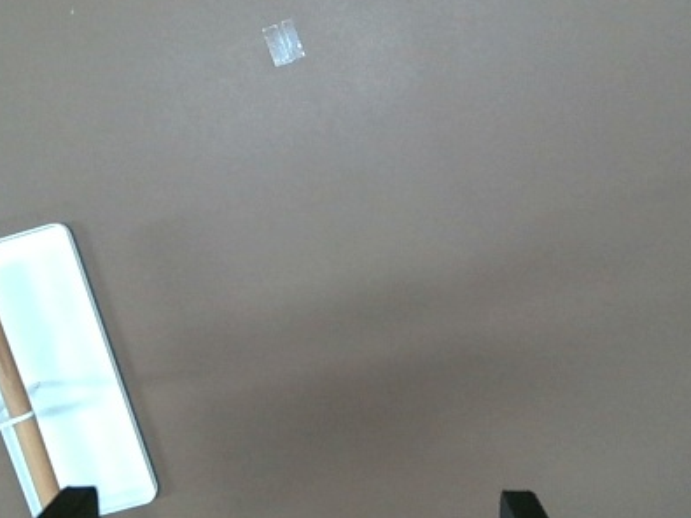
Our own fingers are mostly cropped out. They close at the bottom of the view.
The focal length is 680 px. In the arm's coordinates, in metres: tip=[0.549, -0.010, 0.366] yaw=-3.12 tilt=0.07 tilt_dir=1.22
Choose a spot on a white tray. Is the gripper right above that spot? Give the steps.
White tray: pixel (60, 363)
Where the gripper would land: (344, 252)
Gap right in the picture: about -0.231 m
Gap up in the picture: about -0.085 m
Picture right, in the arm's axes = (cos(yaw), sin(yaw)) = (cos(-3.12), sin(-3.12)) = (-1.000, -0.022)
Picture up, in the arm's axes = (-sin(yaw), cos(yaw)) = (0.022, -1.000)
Move = gap right * picture right + gap up * picture up = -0.231 * (-1.000, -0.022) + (-0.085) * (0.022, -1.000) = (0.229, 0.090) m
Target = tip + move = (0.549, -0.010) + (0.229, 0.090) = (0.778, 0.080) m
Length of the move = sqrt(0.229^2 + 0.090^2) = 0.246 m
Lined up (within 0.02 m)? 0.246 >= 0.02, so no
